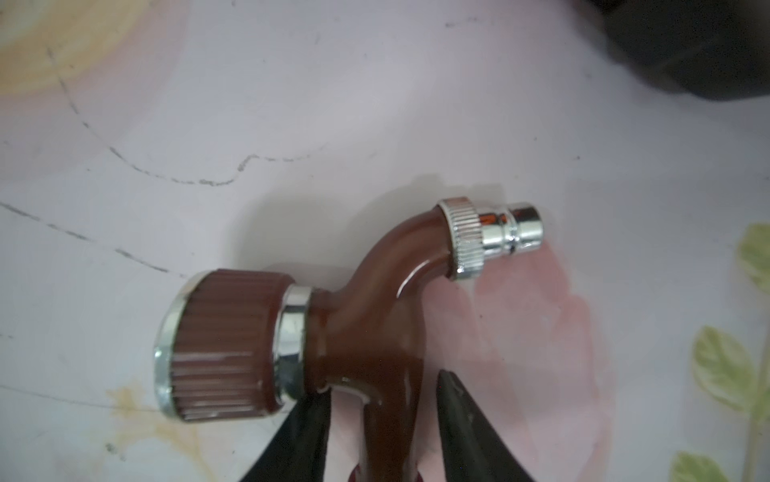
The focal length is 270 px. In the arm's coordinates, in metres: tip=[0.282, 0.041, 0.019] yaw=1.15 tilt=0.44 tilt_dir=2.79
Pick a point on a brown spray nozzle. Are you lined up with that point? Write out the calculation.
Brown spray nozzle: pixel (367, 317)
Spot straight below the gripper: (383, 388)
Error right in the image ≈ -0.005 m
Error up in the image ≈ 0.030 m
Image right, in the arm's axes = (cos(yaw), sin(yaw)) = (cos(1.15), sin(1.15)) = (0.408, 0.913)
Image up, in the arm's axes = (-sin(yaw), cos(yaw)) = (-0.913, 0.408)
Move = error right · image right + error up · image up = -0.005 · (0.408, 0.913) + 0.030 · (-0.913, 0.408) = (-0.029, 0.008) m
Target = tip + move = (0.282, 0.041) + (-0.029, 0.008) = (0.253, 0.049) m
Length of the move = √((-0.029)² + 0.008²) = 0.030 m
Lined up (within 0.02 m)? 0.030 ≥ 0.02, so no
